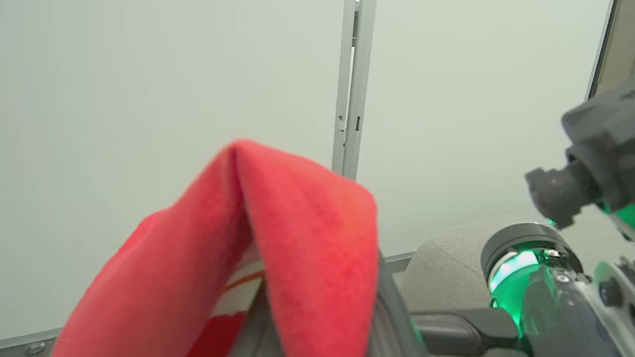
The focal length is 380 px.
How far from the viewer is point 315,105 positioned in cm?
87.1

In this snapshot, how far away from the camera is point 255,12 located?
29.33 inches

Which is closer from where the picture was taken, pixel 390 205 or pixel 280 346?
pixel 280 346

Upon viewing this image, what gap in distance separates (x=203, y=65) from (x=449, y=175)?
76.7 centimetres

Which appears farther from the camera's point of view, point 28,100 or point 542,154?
point 542,154

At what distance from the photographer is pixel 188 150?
0.764m

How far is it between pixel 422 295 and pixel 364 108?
0.468 metres

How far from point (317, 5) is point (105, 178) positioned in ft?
1.798

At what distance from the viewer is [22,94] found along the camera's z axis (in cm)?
60.6

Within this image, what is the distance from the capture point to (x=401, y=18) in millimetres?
897

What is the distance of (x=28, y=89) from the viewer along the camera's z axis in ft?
1.994

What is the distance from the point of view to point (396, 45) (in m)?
0.914

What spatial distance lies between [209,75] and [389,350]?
0.746 metres

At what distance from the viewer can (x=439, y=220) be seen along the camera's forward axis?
46.26 inches

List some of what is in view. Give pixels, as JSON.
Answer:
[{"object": "red garment", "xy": [299, 248]}]

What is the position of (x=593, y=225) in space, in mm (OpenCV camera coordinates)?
(493, 83, 665)

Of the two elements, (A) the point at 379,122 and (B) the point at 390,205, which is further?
(B) the point at 390,205

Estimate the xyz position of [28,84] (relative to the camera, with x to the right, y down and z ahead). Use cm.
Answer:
(-47.2, -15.4, 60.6)
